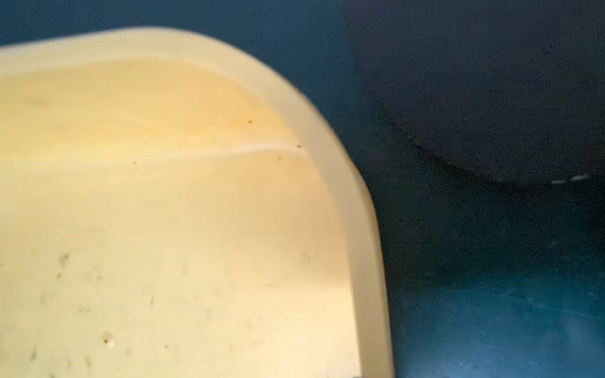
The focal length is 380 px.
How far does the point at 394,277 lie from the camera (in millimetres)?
135

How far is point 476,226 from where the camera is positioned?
0.409 ft

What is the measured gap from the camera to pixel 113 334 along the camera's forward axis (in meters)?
0.167

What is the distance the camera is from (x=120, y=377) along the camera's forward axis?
165 mm

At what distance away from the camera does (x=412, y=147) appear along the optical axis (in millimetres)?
132

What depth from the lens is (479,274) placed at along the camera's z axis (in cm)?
12.5

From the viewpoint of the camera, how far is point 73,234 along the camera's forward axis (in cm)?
17.4

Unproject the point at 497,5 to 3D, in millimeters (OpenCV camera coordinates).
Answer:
(62, -55, 111)

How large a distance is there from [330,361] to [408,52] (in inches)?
4.03

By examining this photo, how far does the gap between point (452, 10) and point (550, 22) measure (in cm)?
3.1

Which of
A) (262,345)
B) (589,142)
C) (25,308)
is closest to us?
(589,142)

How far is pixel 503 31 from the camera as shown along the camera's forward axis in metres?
0.110

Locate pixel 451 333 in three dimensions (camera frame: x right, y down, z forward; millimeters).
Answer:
(54, 48, 128)

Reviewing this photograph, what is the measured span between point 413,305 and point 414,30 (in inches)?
3.53

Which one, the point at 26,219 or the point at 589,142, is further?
the point at 26,219

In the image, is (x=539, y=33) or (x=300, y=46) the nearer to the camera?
(x=539, y=33)

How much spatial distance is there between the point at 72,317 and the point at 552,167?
0.606 feet

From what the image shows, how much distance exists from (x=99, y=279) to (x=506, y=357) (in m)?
0.156

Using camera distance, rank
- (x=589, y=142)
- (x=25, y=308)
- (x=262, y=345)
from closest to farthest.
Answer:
(x=589, y=142), (x=262, y=345), (x=25, y=308)

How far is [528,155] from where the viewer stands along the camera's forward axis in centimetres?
10.7

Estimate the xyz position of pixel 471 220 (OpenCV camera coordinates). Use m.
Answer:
(0.060, 0.010, 0.125)

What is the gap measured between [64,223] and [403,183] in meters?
0.134

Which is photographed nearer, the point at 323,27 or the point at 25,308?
the point at 323,27
